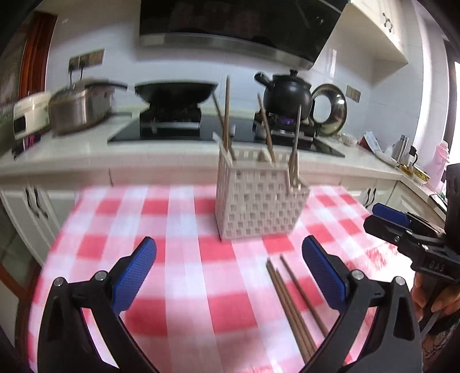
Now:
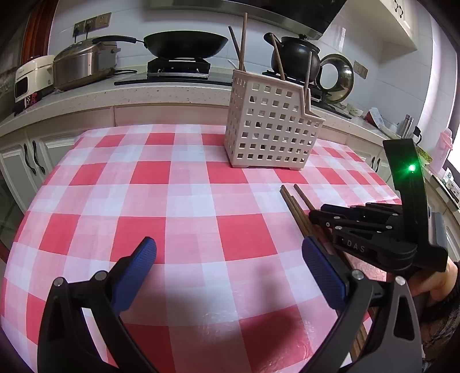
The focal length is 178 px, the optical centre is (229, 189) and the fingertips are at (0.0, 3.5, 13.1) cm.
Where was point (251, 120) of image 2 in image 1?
[237, 203]
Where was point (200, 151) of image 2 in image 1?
[193, 222]
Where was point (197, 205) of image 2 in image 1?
[191, 285]
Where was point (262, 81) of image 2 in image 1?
[244, 170]
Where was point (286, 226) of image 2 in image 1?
[268, 301]
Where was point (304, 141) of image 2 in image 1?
[290, 211]
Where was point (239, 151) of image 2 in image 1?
[227, 229]
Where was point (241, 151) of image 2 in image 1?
[229, 229]
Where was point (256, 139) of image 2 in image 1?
[242, 219]
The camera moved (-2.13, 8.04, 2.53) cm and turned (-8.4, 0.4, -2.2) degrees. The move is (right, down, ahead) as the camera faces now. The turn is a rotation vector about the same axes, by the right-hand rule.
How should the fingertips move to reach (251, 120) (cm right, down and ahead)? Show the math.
In image 1: (237, 203)
Lens distortion: too large to triangulate
Depth by eye ≈ 23.1 cm
Right of the camera ≈ 3.1 cm
Down from the camera ≈ -9.5 cm
Offset = (right, down, depth) − fingertips = (3.1, -9.5, 23.1) − (0.0, 3.5, 13.1) = (3.1, -13.0, 10.0) cm
Would closing now pinch that exact spot? no
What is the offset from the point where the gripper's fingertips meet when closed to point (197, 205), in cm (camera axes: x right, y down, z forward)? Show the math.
In image 1: (191, 285)
Lens distortion: too large to triangulate
Depth by eye ≈ 20.8 cm
Right of the camera = (x − centre x) × depth ÷ focal length = (197 − 229) × 20.8 ÷ 178 = -3.7 cm
Down from the camera = (y − centre y) × depth ÷ focal length = (205 − 189) × 20.8 ÷ 178 = 1.9 cm
Offset = (right, down, depth) − fingertips = (-3.7, 1.9, 20.8) − (0.0, 3.5, 13.1) = (-3.7, -1.6, 7.7) cm
Would closing now pinch that exact spot? no
